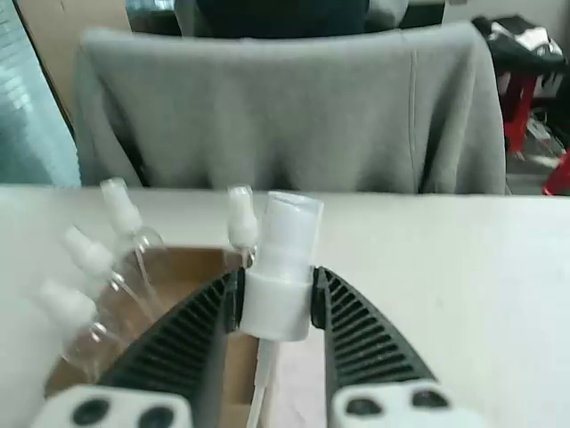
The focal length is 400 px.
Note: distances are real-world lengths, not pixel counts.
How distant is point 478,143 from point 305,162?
0.218m

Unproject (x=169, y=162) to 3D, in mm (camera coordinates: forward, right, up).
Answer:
(538, -167, 69)

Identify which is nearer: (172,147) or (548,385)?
(548,385)

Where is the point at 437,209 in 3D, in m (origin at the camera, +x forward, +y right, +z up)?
(0.466, 0.166, 0.005)

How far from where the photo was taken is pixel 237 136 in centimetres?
49.7

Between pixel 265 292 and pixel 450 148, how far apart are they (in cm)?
42.7

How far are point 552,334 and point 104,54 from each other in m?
0.531

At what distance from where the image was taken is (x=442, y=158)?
1.649 feet

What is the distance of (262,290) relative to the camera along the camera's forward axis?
130 millimetres

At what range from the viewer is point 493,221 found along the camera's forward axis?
1.469 ft

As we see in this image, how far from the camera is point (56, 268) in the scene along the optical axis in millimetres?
428

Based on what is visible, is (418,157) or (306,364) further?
(418,157)

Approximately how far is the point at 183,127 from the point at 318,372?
12.98 inches

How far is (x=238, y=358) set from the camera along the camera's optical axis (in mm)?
337

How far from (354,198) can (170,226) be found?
0.748 ft

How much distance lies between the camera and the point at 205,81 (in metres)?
0.454

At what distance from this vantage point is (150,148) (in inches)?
20.71

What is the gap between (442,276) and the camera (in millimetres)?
394

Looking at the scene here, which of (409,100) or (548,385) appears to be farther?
(409,100)

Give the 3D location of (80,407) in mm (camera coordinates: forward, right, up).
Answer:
(70, -37, -34)

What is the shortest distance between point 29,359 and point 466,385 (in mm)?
363
